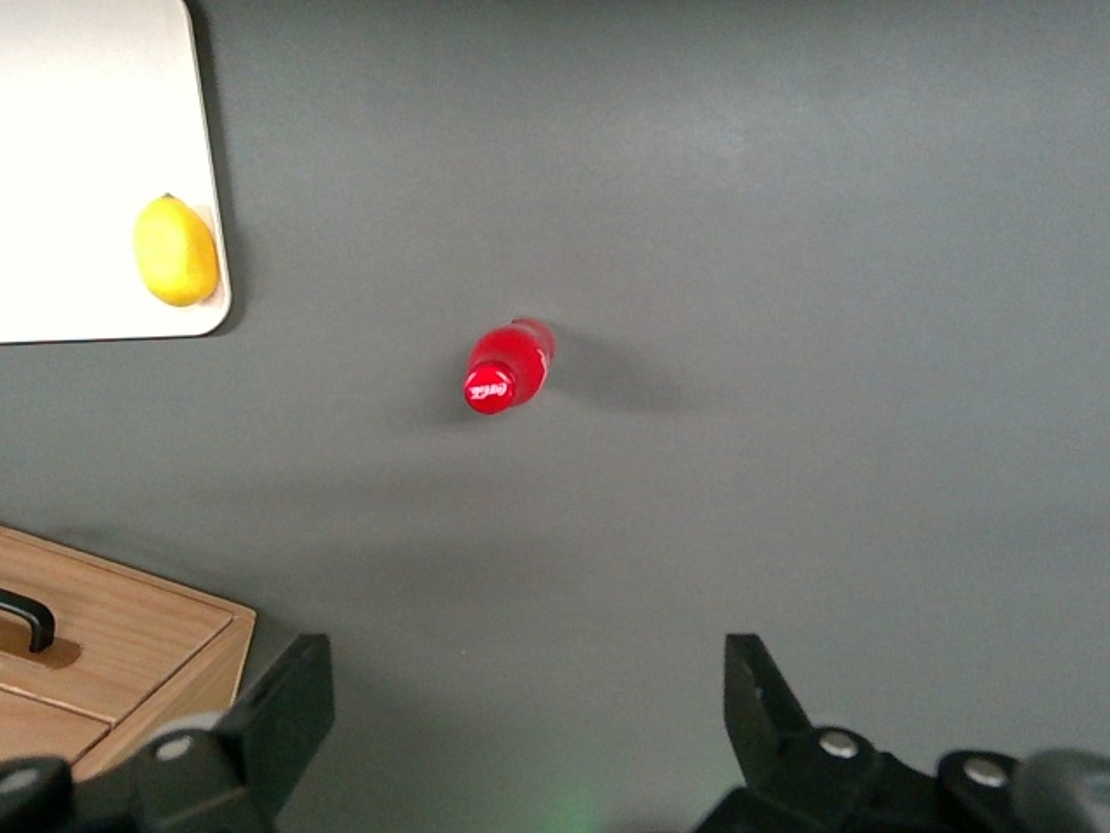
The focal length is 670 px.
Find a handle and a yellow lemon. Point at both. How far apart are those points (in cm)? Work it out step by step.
Handle: at (32, 611), depth ~ 47.2 cm
Yellow lemon: at (176, 247), depth ~ 49.9 cm
Offset in the image plane ~ 28.1 cm
Depth offset = 49.9 - 47.2 = 2.7 cm
Total distance = sqrt(offset in the image plane**2 + depth offset**2) = sqrt(28.1**2 + 2.7**2) = 28.2 cm
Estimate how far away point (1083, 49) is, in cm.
49.4
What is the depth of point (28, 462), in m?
0.592
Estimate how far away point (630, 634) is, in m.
0.610
